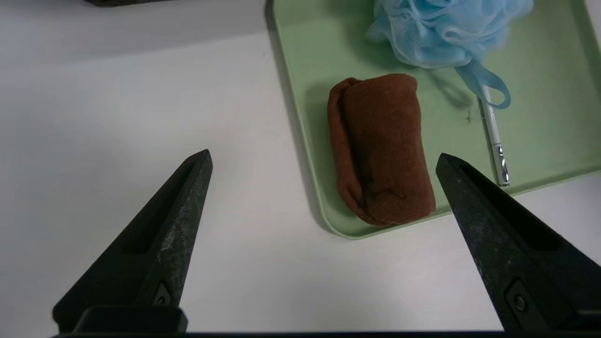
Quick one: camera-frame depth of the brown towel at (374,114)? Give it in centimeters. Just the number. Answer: 24.6
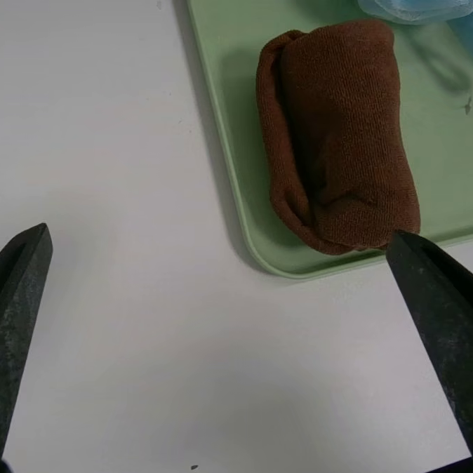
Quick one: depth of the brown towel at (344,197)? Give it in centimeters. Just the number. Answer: 24.9
